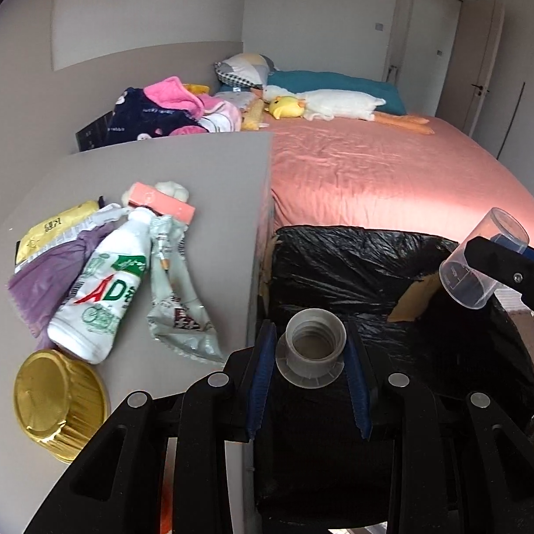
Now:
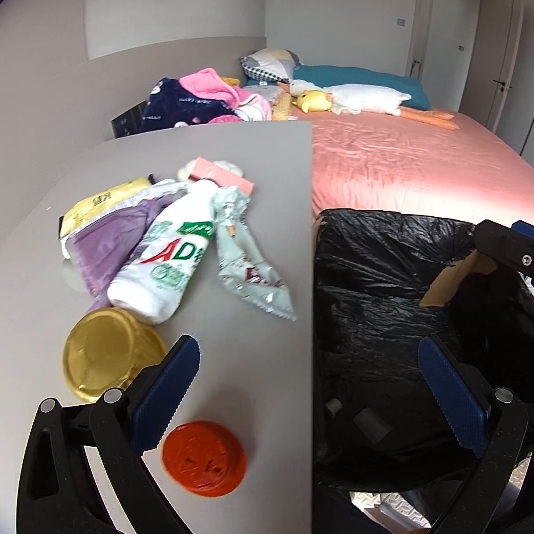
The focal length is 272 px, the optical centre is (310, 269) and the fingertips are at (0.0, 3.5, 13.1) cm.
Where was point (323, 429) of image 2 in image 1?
[271, 464]
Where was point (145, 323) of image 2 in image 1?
[84, 363]
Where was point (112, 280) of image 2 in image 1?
[50, 320]
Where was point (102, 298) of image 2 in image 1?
[44, 337]
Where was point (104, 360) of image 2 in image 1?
[46, 404]
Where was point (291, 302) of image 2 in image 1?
[218, 346]
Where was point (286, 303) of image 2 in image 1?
[213, 348]
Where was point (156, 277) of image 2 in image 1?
[87, 319]
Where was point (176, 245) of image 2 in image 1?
[108, 284]
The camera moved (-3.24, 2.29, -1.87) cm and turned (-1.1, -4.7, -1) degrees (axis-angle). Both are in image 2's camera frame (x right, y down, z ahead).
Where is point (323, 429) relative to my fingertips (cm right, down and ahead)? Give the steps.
Same point in image 1: (271, 464)
Lens distortion: too large to triangulate
Estimated depth ≈ 21.1 cm
Right of the camera ≈ 1.1 cm
Down from the camera ≈ 14.3 cm
From the fingertips = (right, down, depth) - fingertips = (1.1, 14.3, 21.1) - (0.0, 3.5, 13.1) = (1.1, 10.8, 8.0) cm
Would the fingertips close on that exact spot? no
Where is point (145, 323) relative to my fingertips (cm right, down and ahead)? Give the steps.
Same point in image 1: (84, 363)
Lens distortion: too large to triangulate
Estimated depth ≈ 15.7 cm
Right of the camera ≈ -11.3 cm
Down from the camera ≈ 3.7 cm
From the fingertips = (right, down, depth) - fingertips = (-11.3, 3.7, 15.7) - (0.0, 3.5, 13.1) = (-11.3, 0.2, 2.6) cm
Would the fingertips close on that exact spot? no
